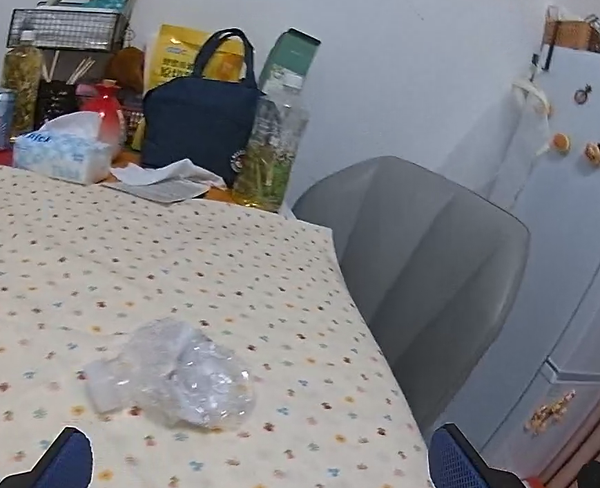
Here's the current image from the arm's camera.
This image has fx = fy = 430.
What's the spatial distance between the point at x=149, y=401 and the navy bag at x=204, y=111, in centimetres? Approximately 57.7 centimetres
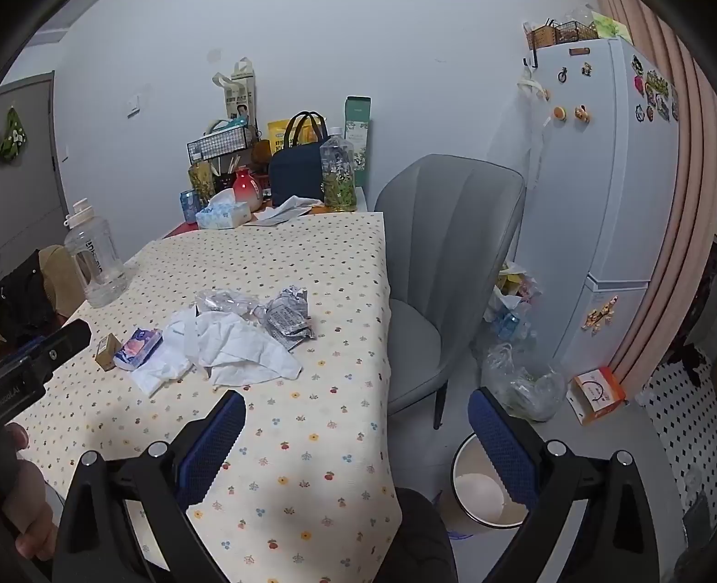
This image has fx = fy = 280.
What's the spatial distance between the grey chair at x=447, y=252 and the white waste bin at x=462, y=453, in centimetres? Approximately 49.5 centimetres
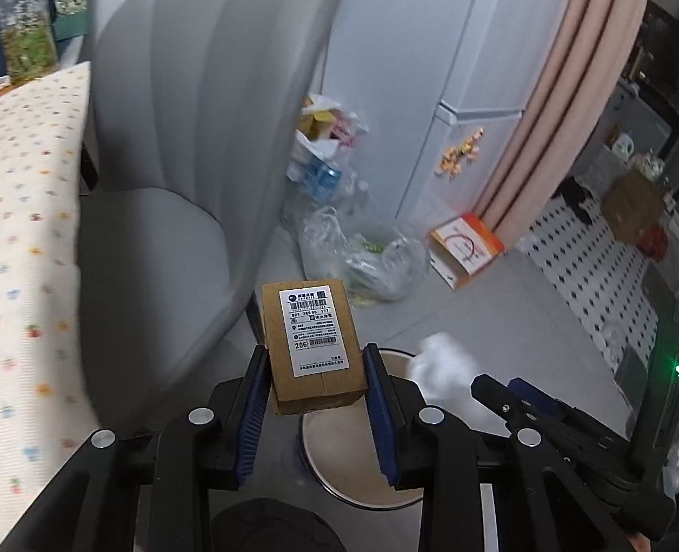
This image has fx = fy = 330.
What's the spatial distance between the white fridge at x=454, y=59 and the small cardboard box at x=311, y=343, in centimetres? Approximately 77.2 centimetres
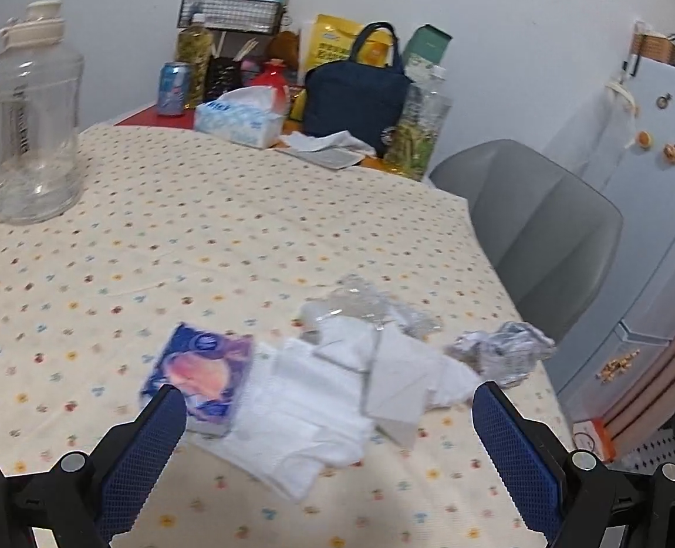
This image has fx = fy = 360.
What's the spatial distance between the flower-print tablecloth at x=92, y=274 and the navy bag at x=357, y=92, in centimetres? Approximately 59.4 centimetres
